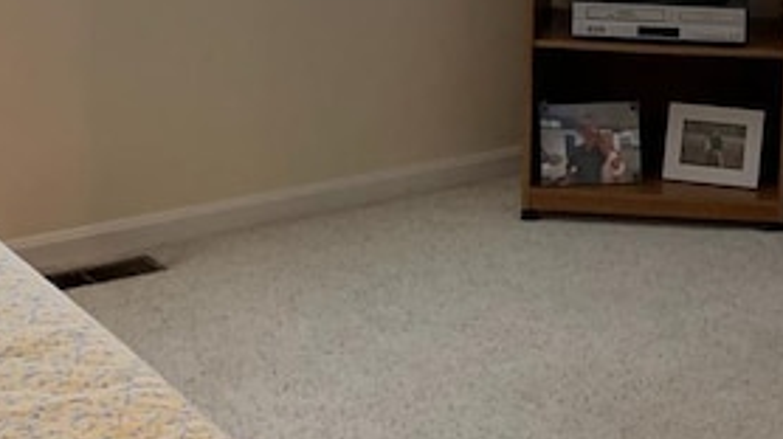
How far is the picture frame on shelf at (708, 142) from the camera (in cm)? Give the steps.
Edge pixels: (664, 142), (763, 151)
Actual size ≈ 25.9 cm
Size in pixels = √((763 − 664)² + (151 − 142)²) = 99 px
Focal length ≈ 1760 px
Depth = focal length × actual size / size in pixels = 1760 × 25.9 / 99 = 460.4 cm
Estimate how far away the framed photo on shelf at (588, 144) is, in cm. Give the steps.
Edge pixels: (536, 144), (641, 144)
Actual size ≈ 27.2 cm
Size in pixels = 641 − 536 = 105 px
Depth = focal length × actual size / size in pixels = 1760 × 27.2 / 105 = 455.9 cm
